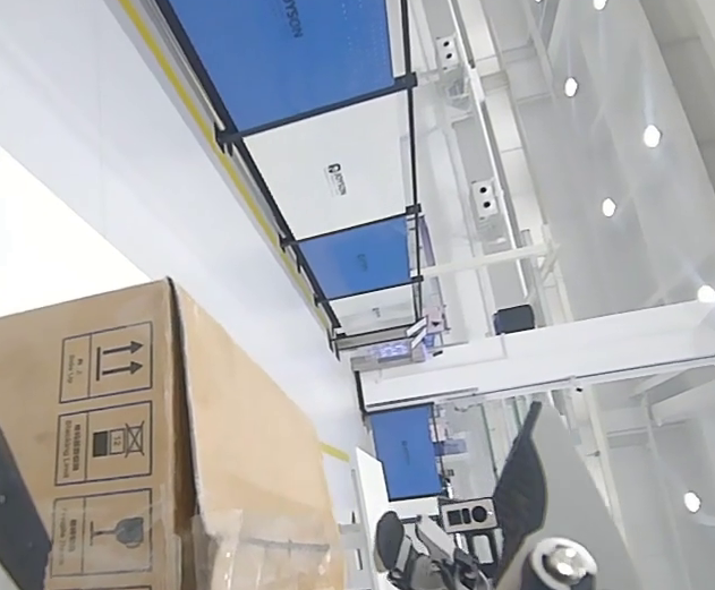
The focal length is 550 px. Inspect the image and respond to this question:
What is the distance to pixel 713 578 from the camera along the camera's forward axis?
284.12 inches

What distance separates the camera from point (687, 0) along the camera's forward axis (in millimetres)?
8073

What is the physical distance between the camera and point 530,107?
953.9 cm

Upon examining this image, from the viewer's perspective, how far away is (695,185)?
819.9cm

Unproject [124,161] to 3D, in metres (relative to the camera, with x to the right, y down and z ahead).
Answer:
(-0.848, -0.500, 1.951)

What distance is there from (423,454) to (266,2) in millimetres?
6021

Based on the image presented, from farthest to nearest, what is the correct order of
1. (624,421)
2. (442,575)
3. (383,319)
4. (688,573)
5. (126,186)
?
(624,421) → (688,573) → (383,319) → (126,186) → (442,575)

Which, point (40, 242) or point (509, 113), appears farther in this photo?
point (509, 113)

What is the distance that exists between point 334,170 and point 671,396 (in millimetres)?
6990

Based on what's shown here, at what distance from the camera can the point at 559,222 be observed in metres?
9.082

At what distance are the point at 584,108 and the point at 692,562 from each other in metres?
6.730

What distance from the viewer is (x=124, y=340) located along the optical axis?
9.36 inches

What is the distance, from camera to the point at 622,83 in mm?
8893

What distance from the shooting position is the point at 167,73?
255.6 centimetres

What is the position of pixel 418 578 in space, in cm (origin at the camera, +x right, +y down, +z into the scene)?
(6.0, 26.4, 49.0)

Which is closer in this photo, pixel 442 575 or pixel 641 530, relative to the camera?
pixel 442 575

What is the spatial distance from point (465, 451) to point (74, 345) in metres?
9.536
